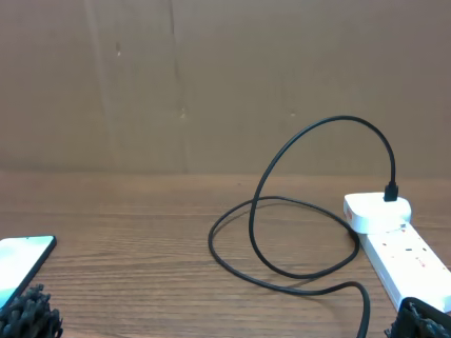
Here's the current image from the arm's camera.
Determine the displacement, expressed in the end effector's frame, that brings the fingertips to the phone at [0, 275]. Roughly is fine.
You'd move 0.26 meters to the left, 0.18 meters down and 0.24 meters forward.
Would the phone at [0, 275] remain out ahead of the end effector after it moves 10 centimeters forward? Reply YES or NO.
YES.
